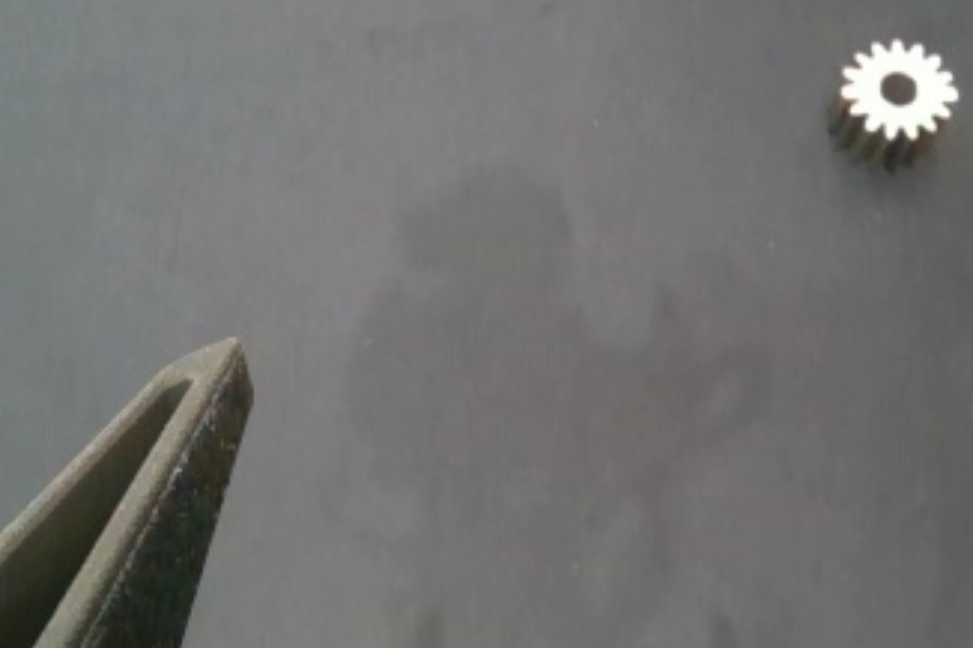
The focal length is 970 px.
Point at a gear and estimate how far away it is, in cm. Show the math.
Pixel: (896, 97)
Edges: (865, 155), (920, 46)
Span in pixels = √((920 - 865)² + (155 - 46)²) = 122 px
Real span ≈ 4.5 cm
Depth = focal length × real span / span in pixels = 970 × 4.5 / 122 = 35.8 cm
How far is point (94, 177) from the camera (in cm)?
39.2
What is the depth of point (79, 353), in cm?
37.4
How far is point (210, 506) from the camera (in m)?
0.110
